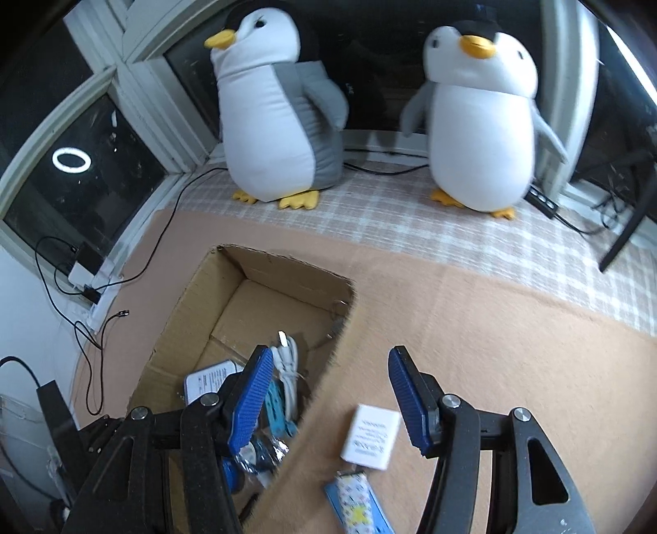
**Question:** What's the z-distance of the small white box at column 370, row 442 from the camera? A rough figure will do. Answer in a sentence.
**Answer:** Along the camera's viewing axis, the small white box at column 370, row 442 is 0.16 m out.

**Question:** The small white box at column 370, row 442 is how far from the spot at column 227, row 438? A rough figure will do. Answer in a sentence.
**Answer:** Taking depth into account, the spot at column 227, row 438 and the small white box at column 370, row 442 are 0.14 m apart.

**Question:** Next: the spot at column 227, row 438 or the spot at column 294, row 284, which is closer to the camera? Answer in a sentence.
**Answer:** When the spot at column 227, row 438 and the spot at column 294, row 284 are compared by distance to the camera, the closer is the spot at column 227, row 438.

